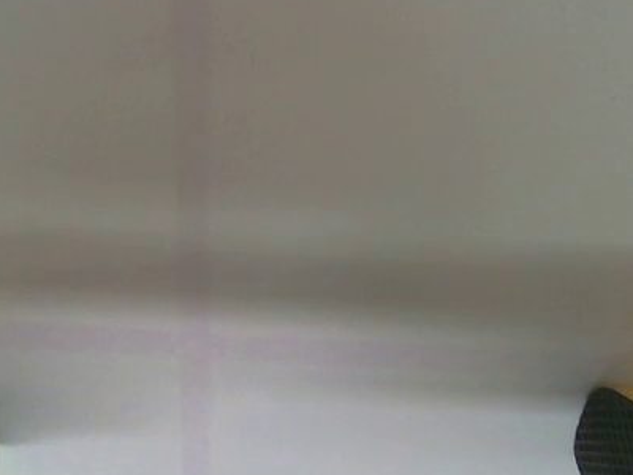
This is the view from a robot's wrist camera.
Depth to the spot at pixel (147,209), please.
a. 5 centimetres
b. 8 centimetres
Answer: b
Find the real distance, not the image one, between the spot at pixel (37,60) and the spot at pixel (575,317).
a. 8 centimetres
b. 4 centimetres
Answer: a
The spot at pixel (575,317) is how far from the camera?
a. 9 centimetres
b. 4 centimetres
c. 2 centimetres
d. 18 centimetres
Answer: a
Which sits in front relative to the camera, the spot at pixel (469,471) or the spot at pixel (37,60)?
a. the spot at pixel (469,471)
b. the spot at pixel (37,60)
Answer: b
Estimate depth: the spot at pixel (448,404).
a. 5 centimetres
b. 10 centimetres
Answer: b
